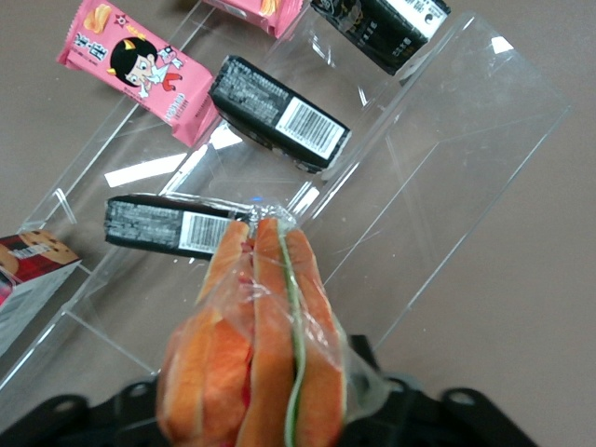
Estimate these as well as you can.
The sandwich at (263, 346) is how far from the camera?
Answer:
10.0cm.
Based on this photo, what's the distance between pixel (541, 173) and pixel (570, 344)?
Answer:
17.8cm.
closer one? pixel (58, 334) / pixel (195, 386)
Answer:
Pixel (195, 386).
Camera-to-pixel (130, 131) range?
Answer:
31.7cm.
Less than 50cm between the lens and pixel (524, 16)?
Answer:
Yep.
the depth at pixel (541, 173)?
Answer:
34.9cm.
